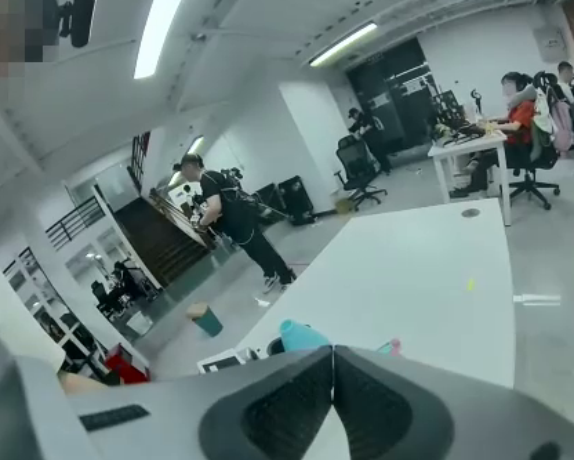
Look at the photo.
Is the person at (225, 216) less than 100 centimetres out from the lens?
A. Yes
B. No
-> B
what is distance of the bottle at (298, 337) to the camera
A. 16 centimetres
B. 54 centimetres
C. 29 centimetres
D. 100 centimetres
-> C
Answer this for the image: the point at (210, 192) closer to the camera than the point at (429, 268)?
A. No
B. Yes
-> A
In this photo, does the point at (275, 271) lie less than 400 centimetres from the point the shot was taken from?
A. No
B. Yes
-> B
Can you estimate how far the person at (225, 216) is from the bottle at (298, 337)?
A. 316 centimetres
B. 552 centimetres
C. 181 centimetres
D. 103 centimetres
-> C
